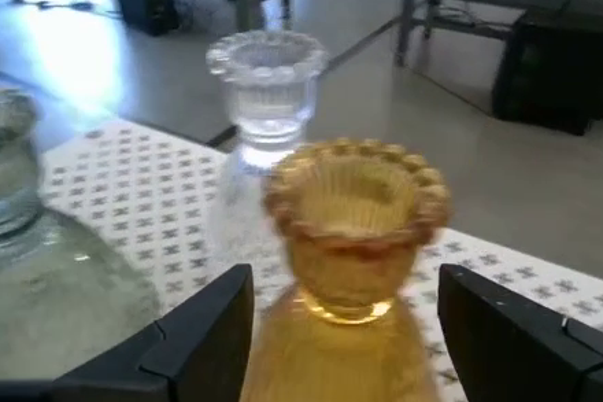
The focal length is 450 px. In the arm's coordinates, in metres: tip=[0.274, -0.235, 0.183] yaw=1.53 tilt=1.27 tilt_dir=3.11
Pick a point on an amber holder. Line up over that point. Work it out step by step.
Amber holder: pixel (346, 297)
Spot straight below the gripper: (356, 286)
Error right in the picture ~ -0.003 m
Error up in the picture ~ -0.013 m
Picture right, in the arm's axes = (cos(yaw), sin(yaw)) = (cos(1.53), sin(1.53)) = (0.041, 0.999)
Picture up, in the arm's axes = (-sin(yaw), cos(yaw)) = (-0.999, 0.041)
Move = error right * picture right + error up * picture up = -0.003 * (0.041, 0.999) + (-0.013) * (-0.999, 0.041) = (0.013, -0.004) m
Goal = tip + move = (0.274, -0.235) + (0.013, -0.004) = (0.287, -0.239) m
Length of the move = sqrt(0.013**2 + (-0.004)**2) = 0.014 m
Lined up to begin with (within 0.02 m)? 0.014 < 0.02, so yes
